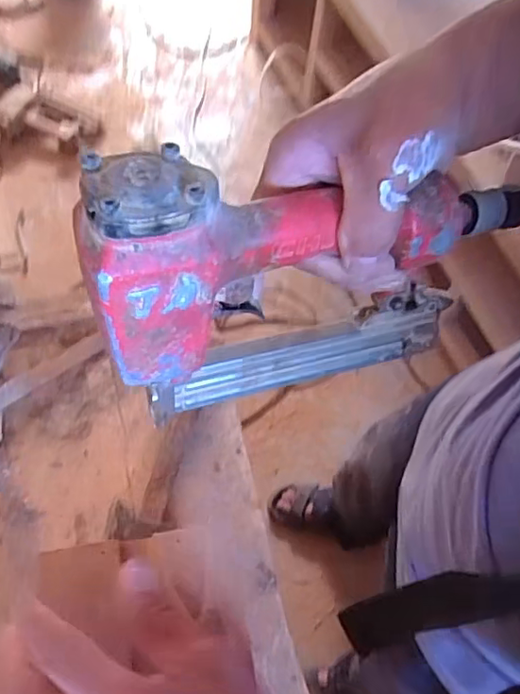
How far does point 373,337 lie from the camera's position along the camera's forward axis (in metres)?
0.40

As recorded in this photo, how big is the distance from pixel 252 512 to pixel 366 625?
36.8 cm

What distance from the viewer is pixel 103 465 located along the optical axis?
2.279 feet

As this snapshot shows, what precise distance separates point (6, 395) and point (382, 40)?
145.7cm

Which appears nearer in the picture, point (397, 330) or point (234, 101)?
point (397, 330)

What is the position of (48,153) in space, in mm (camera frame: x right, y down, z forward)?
(-657, -563, 1849)

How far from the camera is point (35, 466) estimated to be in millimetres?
691

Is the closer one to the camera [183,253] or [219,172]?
[183,253]

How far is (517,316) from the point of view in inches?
47.36

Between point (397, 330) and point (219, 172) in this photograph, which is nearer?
point (397, 330)

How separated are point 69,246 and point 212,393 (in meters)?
1.45

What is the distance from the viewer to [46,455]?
69.8cm

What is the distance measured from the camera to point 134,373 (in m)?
0.30

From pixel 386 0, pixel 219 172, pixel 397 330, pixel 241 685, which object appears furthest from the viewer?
pixel 219 172

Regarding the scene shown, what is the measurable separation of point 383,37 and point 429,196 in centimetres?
157.4

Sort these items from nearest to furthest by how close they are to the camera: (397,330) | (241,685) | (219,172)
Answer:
(241,685) → (397,330) → (219,172)

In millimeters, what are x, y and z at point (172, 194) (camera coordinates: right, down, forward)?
(-38, -60, 253)

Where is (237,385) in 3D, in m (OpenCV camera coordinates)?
(-0.016, 0.030, 0.371)

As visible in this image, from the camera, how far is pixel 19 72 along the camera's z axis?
189.6 cm

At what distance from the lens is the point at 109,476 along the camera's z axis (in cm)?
68.9

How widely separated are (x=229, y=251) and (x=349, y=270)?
70 millimetres

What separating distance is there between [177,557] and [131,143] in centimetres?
195.8

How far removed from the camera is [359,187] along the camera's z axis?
0.28 meters
